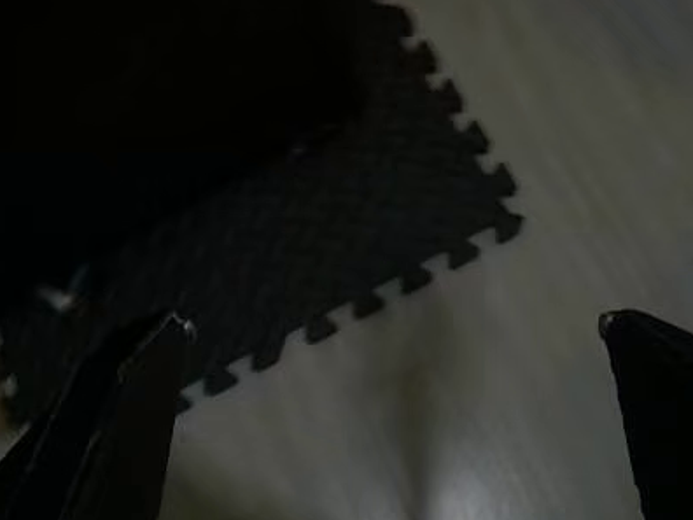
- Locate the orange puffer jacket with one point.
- No orange puffer jacket in this image
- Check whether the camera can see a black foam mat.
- Yes
